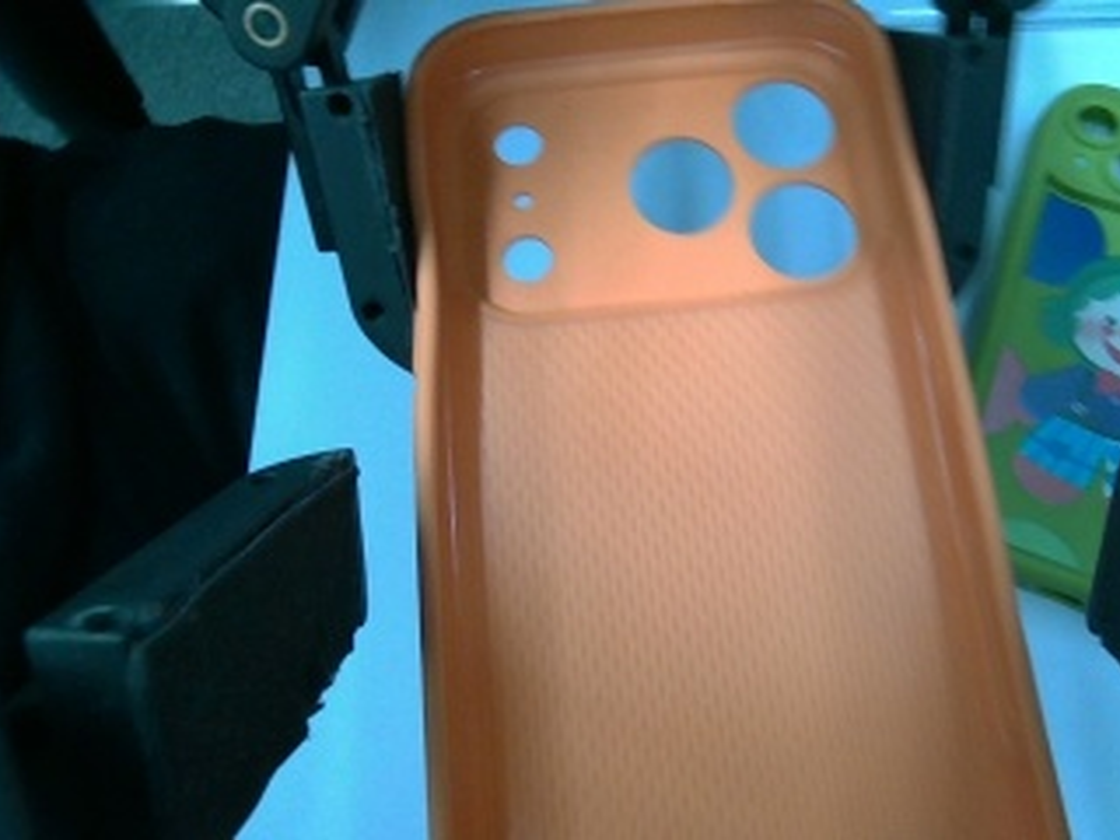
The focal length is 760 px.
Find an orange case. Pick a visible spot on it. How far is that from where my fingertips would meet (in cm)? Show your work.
Where the fingertips would meet: pixel (711, 464), depth: about 11.2 cm
Orange case: pixel (726, 656), depth: about 8.8 cm
Forward = object depth - fingertip depth = 8.8 - 11.2 = -2.4 cm
Right of the fingertips: about 0.0 cm
Down from the fingertips: about 2.1 cm
Distance = sqrt(forward^2 + right^2 + down^2) = sqrt((-2.4)^2 + 0.0^2 + 2.1^2) = 3.2 cm
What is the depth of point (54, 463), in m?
0.260
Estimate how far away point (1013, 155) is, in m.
0.229
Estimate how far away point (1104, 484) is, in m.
0.188
